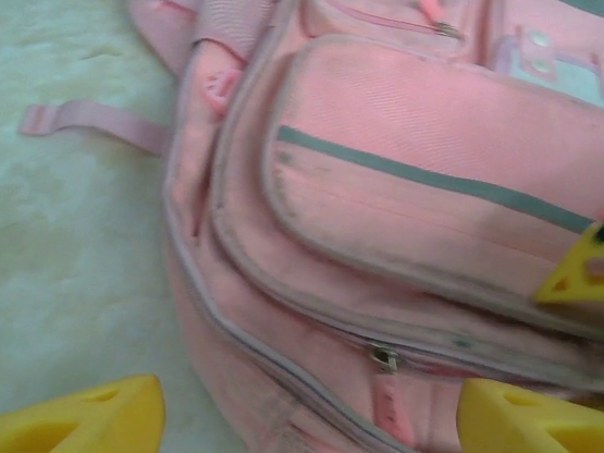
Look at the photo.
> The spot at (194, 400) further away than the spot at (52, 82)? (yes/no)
No
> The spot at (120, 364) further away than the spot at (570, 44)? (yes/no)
No
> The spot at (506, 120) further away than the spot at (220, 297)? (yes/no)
Yes
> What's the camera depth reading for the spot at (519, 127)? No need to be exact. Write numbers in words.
Twenty-four centimetres
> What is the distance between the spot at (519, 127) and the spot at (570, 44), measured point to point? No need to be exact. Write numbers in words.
Twelve centimetres
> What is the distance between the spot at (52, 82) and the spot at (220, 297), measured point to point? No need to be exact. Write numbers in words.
Twenty-three centimetres
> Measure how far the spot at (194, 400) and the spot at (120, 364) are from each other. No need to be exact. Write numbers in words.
Four centimetres
